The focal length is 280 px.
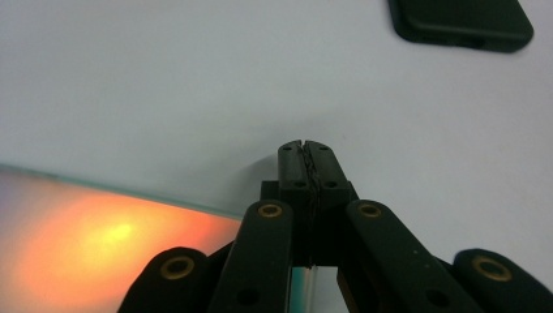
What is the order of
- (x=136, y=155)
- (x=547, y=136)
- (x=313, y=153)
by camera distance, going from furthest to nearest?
(x=547, y=136), (x=136, y=155), (x=313, y=153)

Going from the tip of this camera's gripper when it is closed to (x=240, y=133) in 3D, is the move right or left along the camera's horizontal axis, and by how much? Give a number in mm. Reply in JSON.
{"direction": "left", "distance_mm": 25}

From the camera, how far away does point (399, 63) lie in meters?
0.148

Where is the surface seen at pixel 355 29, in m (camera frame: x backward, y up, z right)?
(-0.158, 0.071, 0.044)

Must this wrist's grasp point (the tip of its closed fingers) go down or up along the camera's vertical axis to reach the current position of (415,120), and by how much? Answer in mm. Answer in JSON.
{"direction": "up", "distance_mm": 24}

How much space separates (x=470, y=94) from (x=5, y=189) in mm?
204

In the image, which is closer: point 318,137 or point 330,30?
point 318,137

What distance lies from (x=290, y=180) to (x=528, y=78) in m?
0.159

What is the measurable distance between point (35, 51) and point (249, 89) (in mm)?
102

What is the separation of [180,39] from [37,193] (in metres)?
0.092

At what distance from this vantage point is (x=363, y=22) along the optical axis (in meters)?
0.161

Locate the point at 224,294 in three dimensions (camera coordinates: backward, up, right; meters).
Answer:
(-0.046, -0.023, -0.008)

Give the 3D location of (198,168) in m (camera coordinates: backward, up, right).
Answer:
(-0.111, -0.005, -0.030)

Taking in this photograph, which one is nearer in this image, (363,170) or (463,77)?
(363,170)

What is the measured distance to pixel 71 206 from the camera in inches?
3.96

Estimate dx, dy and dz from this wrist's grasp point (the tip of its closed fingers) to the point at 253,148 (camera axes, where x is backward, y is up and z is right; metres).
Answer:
(-0.004, 0.011, -0.019)

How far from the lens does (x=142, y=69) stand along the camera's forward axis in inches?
5.21

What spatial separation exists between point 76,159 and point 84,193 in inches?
0.61

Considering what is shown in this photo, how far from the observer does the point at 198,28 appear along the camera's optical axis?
5.84 inches

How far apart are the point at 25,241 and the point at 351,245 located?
0.106m

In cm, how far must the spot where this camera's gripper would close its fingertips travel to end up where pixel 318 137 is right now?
2.0

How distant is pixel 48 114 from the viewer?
0.385ft

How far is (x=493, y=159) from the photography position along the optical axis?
0.125m

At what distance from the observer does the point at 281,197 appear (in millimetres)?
74

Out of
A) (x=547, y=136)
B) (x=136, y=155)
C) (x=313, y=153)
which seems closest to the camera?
(x=313, y=153)

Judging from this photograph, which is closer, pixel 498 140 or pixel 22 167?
pixel 22 167

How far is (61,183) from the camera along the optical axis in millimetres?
104
